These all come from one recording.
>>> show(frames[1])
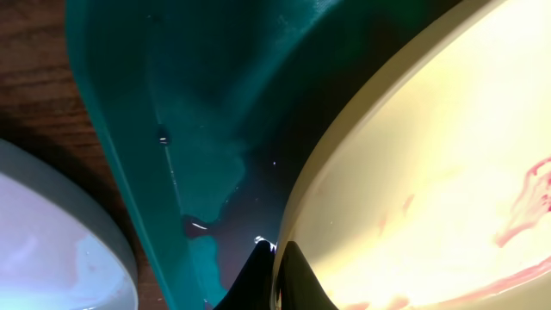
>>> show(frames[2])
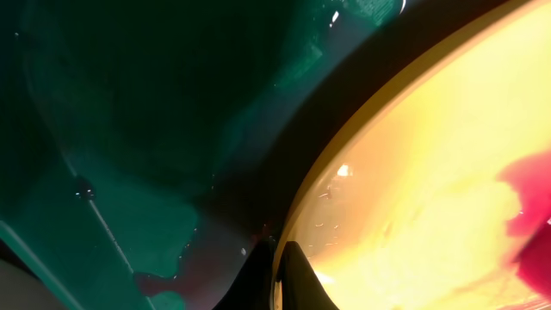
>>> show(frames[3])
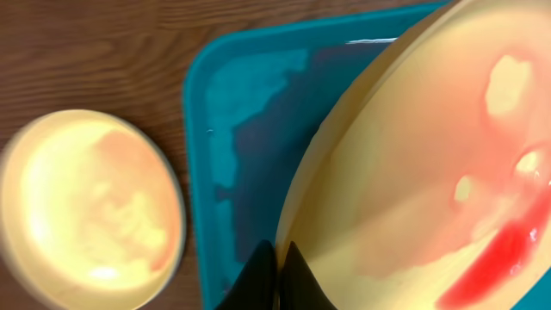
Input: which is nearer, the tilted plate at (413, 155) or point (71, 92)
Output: The tilted plate at (413, 155).
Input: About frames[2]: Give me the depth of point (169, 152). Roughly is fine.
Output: Roughly 8 centimetres.
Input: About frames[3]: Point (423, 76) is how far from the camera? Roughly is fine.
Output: Roughly 9 centimetres.
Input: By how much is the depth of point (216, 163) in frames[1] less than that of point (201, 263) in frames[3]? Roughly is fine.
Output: 12 centimetres.
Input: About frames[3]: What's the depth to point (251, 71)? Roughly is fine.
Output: Roughly 23 centimetres.
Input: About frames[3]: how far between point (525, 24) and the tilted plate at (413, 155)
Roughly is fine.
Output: Roughly 6 centimetres.
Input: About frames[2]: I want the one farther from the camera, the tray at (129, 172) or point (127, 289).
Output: Point (127, 289).
